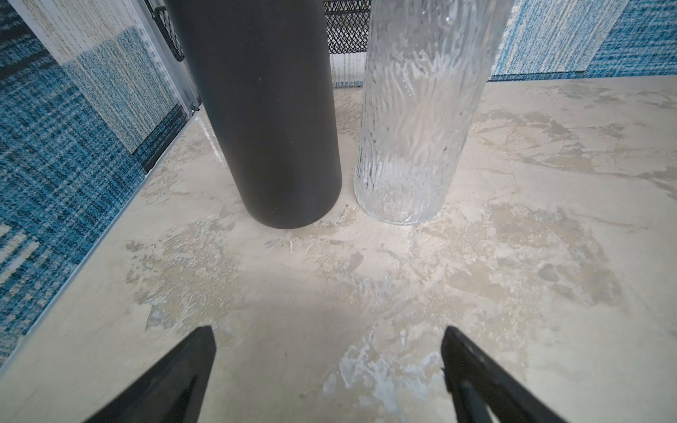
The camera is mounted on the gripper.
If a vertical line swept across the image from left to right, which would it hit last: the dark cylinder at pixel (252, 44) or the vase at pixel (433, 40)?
The vase
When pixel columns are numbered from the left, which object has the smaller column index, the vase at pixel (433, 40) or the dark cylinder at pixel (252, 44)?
The dark cylinder
